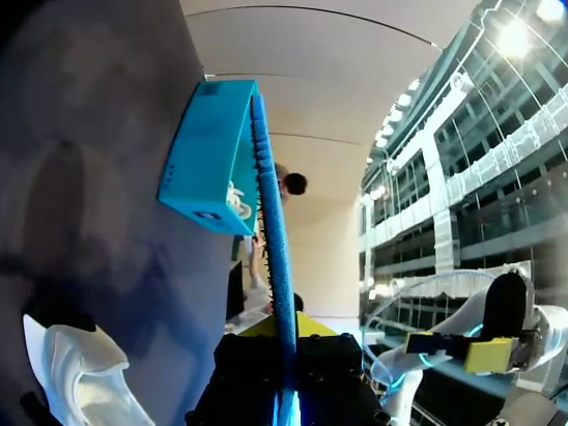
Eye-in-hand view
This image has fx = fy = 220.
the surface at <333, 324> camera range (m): 2.10
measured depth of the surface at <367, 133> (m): 2.17
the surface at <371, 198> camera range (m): 7.93
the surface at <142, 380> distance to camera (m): 0.25
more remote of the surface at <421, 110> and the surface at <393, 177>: surface at <393, 177>
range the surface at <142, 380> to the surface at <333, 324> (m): 2.20
